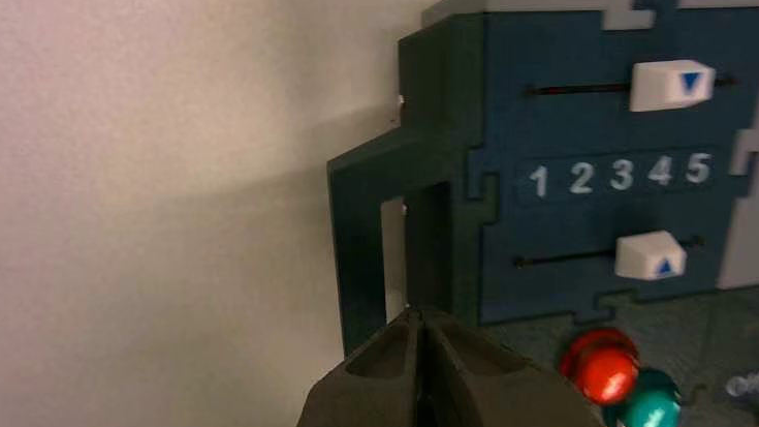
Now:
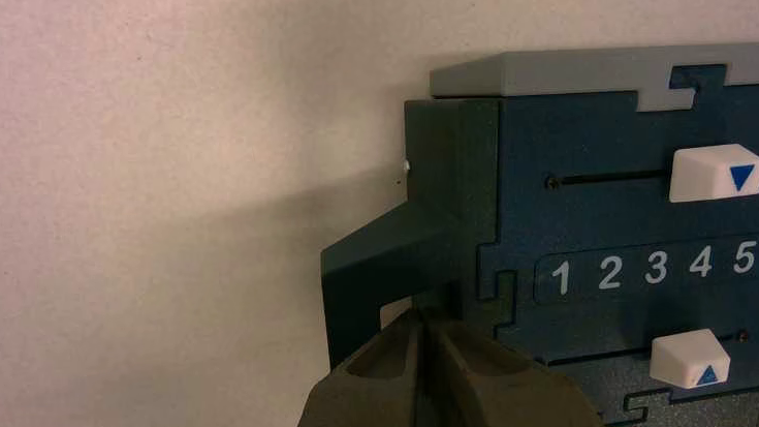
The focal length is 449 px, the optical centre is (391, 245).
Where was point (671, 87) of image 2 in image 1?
[633, 8]
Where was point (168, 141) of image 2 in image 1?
[179, 76]
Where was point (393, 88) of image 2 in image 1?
[387, 31]
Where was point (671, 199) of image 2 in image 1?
[632, 108]
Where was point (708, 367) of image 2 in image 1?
[666, 260]
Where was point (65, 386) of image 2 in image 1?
[80, 314]
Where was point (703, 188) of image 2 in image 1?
[658, 94]
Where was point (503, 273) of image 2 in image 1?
[488, 175]
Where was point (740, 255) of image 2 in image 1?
[693, 166]
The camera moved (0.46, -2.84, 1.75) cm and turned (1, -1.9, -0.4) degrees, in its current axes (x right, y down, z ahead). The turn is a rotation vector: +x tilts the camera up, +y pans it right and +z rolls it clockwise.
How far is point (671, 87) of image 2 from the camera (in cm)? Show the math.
In image 1: (633, 8)
Lens distortion: small
Corrected for the turn = (633, 8) rotated by (-1, 1.9, 0.4) degrees = (652, 15)
Disparity in y = 15 - 87 = -72 px
Pixels from centre = 15 - 245 = -230 px
Depth = (focal length × move down - pixels from centre × move ahead) / disparity = (449 × (-2.84) - (-230) × 1.75) / (-72) = (-1275.16 - (-402.5)) / (-72) = -872.66 / (-72) = 12.1 cm
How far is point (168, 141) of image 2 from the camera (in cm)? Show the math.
In image 1: (179, 76)
Lens distortion: small
Corrected for the turn = (179, 76) rotated by (-1, 1.9, 0.4) degrees = (199, 86)
Disparity in y = 86 - 141 = -55 px
Pixels from centre = 86 - 245 = -159 px
Depth = (focal length × move down - pixels from centre × move ahead) / disparity = (449 × (-2.84) - (-159) × 1.75) / (-55) = (-1275.16 - (-278.25)) / (-55) = -996.91 / (-55) = 18.1 cm
